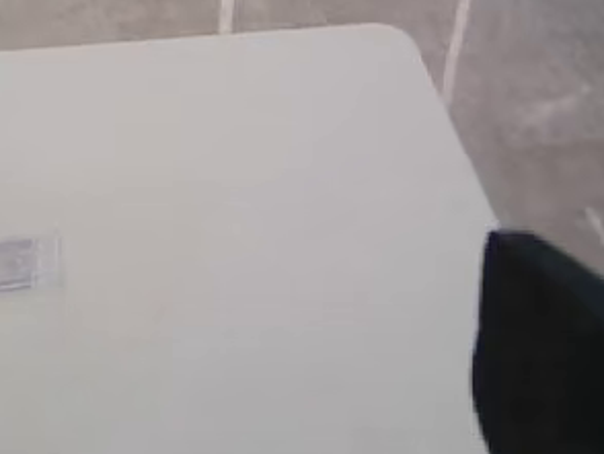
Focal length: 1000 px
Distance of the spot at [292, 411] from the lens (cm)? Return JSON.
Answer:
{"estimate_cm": 55.1}
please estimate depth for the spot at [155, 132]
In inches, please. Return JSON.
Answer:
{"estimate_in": 26.9}
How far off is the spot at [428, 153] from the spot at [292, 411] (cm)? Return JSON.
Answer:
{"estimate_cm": 22.0}
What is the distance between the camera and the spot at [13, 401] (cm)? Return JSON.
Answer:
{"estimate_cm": 53.9}
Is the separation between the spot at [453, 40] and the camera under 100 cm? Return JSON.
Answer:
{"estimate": false}
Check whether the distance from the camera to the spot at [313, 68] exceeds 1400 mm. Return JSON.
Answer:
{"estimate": false}
